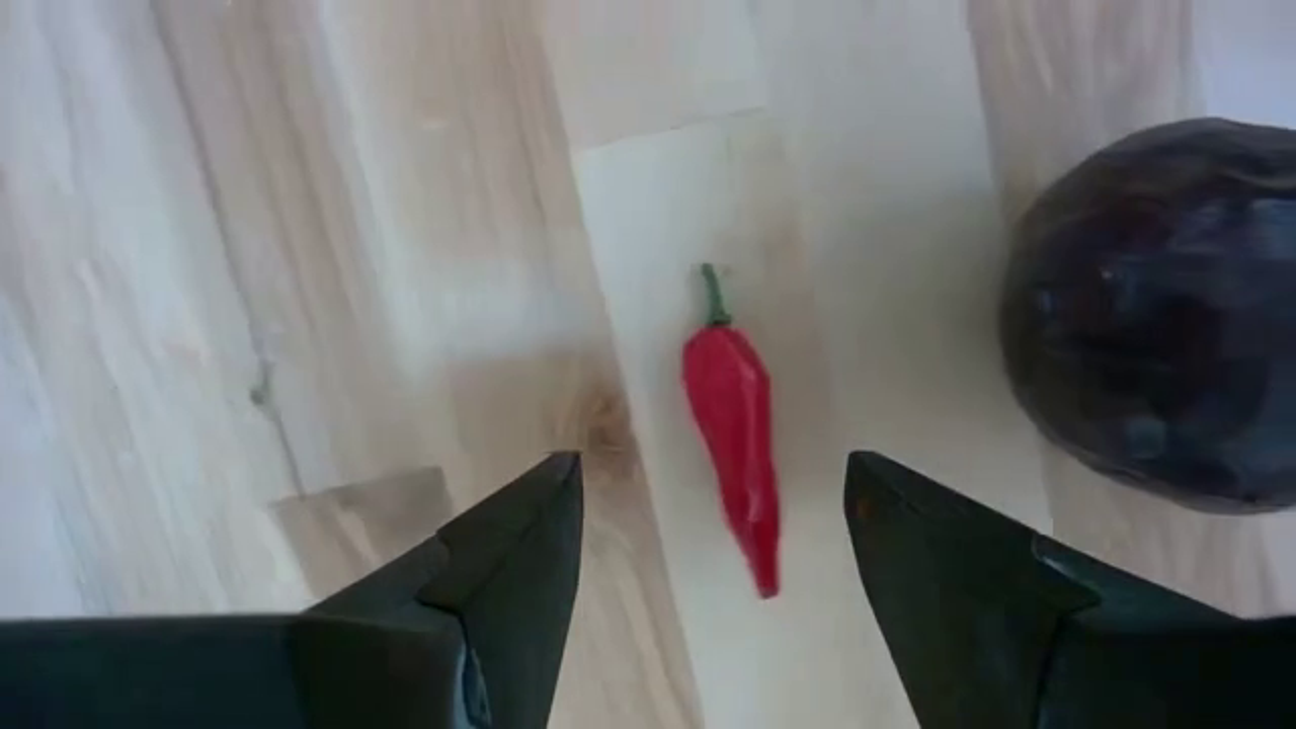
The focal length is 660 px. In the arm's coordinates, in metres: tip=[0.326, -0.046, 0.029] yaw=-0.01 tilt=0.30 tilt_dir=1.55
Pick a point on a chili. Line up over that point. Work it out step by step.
Chili: pixel (734, 432)
Where the gripper would land: (702, 454)
Gap right in the picture: about 0.006 m
Gap up in the picture: about 0.005 m
Picture right, in the arm's axes = (cos(yaw), sin(yaw)) = (cos(-0.01), sin(-0.01)) = (1.000, -0.010)
Picture up, in the arm's axes = (-sin(yaw), cos(yaw)) = (0.010, 1.000)
Move = gap right * picture right + gap up * picture up = 0.006 * (1.000, -0.010) + 0.005 * (0.010, 1.000) = (0.006, 0.005) m
Target = tip + move = (0.326, -0.046) + (0.006, 0.005) = (0.332, -0.041) m
Length of the move = sqrt(0.006^2 + 0.005^2) = 0.008 m
Lined up before the move (within 0.02 m)? 0.008 < 0.02, so yes
